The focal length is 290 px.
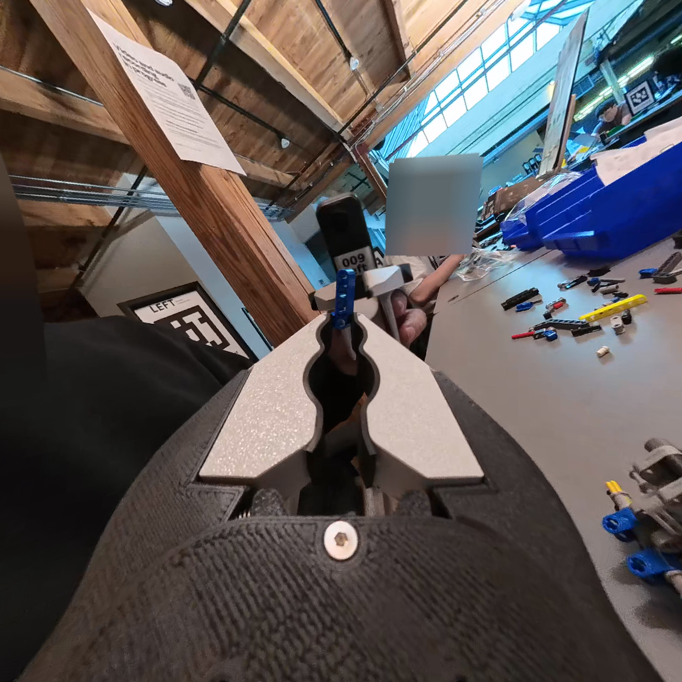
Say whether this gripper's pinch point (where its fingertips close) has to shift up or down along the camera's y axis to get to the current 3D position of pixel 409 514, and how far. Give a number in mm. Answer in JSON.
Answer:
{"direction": "down", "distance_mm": 48}

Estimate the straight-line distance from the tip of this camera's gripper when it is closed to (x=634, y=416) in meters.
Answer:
0.205

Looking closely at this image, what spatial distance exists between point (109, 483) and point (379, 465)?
0.252 metres

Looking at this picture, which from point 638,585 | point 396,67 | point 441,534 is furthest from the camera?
point 396,67

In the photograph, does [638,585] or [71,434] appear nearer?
[638,585]

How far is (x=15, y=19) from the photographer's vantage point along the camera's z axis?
167.1 cm

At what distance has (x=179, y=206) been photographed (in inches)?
36.09

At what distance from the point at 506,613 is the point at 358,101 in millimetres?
5459

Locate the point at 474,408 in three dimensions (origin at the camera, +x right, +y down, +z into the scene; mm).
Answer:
(38, 19, 81)

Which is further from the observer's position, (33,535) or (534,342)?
(534,342)

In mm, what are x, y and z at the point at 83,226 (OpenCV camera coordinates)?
(-2493, -1112, 2768)

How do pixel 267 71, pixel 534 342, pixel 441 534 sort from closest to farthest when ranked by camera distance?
pixel 441 534 → pixel 534 342 → pixel 267 71

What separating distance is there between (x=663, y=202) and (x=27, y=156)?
3.683m

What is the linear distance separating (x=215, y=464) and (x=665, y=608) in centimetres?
17.7

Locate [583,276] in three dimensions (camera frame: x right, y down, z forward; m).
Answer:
(0.352, -0.093, 0.415)

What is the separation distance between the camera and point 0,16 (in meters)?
1.630

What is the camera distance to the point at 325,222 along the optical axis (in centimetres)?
28.1

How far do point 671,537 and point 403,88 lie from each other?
17.633 feet

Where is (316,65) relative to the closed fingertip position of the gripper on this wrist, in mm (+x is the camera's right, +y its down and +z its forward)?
(-285, -3168, 3153)

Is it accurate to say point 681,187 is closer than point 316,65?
Yes

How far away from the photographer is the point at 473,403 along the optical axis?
8.2 cm

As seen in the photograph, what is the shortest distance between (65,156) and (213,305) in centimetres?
287.1

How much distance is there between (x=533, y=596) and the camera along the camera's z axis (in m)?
0.043

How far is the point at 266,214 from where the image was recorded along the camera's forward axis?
4.677 meters

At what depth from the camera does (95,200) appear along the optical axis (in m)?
2.417

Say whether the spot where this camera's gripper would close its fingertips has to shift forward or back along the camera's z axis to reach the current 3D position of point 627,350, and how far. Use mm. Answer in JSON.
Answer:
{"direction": "forward", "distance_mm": 91}

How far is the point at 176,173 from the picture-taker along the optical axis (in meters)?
0.877
